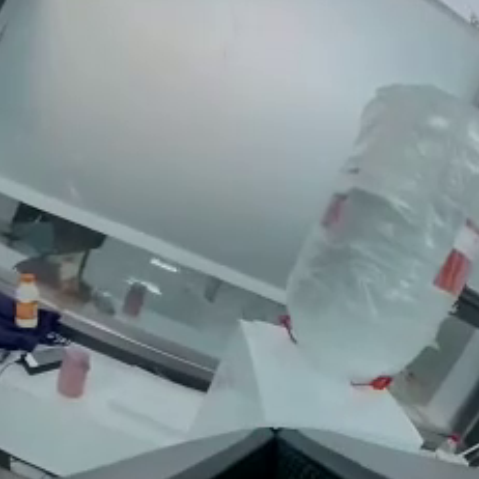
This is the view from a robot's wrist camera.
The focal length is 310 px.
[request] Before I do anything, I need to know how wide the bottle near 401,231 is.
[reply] 22.5 cm
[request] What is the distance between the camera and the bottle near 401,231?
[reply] 38.8 cm
